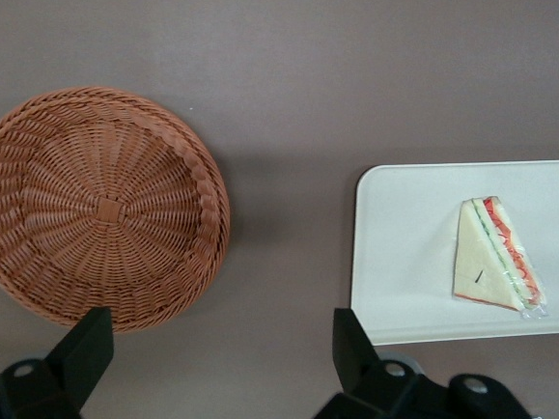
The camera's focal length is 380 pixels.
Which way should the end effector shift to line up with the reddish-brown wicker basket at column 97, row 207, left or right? left
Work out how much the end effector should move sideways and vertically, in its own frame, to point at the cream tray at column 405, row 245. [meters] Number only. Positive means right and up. [0.224, -0.079]
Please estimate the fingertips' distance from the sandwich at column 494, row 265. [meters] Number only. 0.425
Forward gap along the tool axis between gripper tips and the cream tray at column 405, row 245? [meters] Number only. 0.342
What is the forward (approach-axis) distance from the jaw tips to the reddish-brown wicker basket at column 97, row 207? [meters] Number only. 0.302
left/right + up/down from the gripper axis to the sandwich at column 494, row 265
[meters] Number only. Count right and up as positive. [0.308, -0.084]
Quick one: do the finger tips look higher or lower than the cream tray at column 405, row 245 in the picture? lower
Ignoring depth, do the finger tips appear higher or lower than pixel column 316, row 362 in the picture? higher
